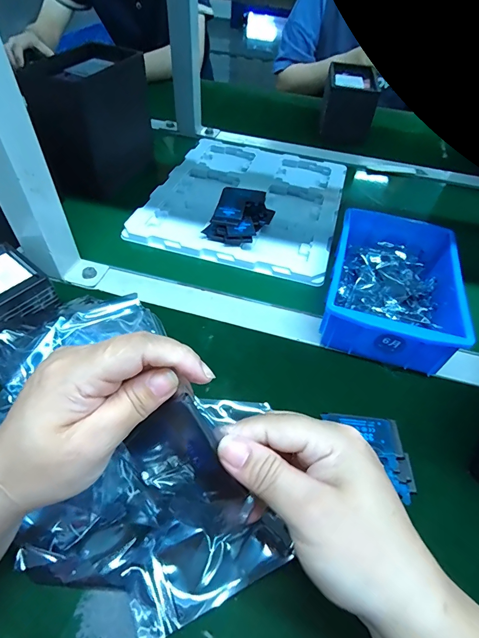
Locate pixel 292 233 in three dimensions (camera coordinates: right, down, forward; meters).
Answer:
(0.077, -0.123, 0.514)

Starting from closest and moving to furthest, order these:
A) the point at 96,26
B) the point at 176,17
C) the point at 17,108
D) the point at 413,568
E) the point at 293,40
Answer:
the point at 413,568, the point at 17,108, the point at 176,17, the point at 293,40, the point at 96,26

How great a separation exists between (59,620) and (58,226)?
356 mm

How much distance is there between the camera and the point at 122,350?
0.543 ft

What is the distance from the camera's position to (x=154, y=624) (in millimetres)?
225

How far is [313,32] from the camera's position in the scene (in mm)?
949

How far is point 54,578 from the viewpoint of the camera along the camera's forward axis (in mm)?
234

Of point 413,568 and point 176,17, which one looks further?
point 176,17

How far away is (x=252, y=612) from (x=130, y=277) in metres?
0.357

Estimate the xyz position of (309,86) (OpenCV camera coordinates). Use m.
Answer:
(0.202, -0.672, 1.030)

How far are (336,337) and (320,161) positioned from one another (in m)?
0.435

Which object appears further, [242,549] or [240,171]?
[240,171]

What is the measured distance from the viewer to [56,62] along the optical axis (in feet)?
1.648

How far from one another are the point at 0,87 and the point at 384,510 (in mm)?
401

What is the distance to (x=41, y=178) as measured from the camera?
0.357 m

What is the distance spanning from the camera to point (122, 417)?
172 millimetres

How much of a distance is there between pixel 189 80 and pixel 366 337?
1.997 feet

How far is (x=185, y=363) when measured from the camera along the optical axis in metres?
0.176

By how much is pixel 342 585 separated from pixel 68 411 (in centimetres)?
13.7

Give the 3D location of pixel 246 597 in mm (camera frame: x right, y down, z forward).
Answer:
(5, 185, 236)

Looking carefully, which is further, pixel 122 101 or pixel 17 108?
pixel 122 101

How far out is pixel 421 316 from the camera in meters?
0.395

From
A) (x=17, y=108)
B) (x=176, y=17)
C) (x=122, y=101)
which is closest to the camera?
(x=17, y=108)
